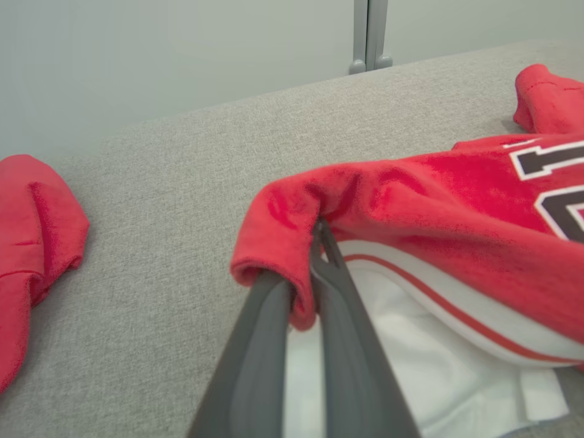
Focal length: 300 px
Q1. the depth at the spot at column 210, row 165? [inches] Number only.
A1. 9.4

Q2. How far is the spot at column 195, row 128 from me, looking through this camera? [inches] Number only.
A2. 11.4

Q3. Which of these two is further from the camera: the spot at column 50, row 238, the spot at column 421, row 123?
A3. spot at column 421, row 123

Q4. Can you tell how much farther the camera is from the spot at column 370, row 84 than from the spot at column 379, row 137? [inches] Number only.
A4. 3.2

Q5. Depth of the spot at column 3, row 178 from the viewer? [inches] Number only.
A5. 7.5

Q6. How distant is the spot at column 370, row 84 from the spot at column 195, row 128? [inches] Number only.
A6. 7.5

